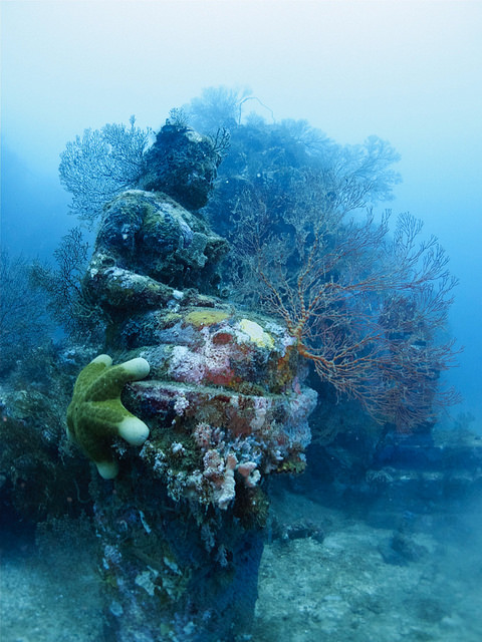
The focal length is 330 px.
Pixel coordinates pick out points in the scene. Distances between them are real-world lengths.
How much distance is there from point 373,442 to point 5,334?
1129cm

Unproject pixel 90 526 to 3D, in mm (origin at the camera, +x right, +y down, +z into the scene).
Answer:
(-1845, 2524, 4039)

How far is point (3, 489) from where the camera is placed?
14.1 feet

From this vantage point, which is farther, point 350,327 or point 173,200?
point 350,327

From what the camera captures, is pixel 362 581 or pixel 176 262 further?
pixel 362 581

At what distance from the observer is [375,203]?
14.4 metres

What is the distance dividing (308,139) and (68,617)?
53.7ft

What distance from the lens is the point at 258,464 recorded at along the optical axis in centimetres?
280

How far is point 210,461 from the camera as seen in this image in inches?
97.0

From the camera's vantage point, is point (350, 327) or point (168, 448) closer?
point (168, 448)

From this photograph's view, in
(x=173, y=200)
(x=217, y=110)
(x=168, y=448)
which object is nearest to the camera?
(x=168, y=448)

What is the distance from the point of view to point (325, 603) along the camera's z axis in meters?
4.97

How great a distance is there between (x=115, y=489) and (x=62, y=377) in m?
3.00

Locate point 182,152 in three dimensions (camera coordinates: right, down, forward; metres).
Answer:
(-1.15, -3.28, 6.41)

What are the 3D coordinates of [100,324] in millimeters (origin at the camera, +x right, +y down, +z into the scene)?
(-2466, 62, 5785)

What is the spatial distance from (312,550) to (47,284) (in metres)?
7.29

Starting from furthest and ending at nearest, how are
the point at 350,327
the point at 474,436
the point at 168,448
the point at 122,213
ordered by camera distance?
the point at 474,436 > the point at 350,327 > the point at 122,213 > the point at 168,448

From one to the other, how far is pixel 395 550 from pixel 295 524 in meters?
2.75

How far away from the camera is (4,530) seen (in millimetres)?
4258

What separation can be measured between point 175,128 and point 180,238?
10.5 feet

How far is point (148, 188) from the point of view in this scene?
6695 millimetres

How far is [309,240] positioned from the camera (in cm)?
1127

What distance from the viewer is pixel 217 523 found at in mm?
2807
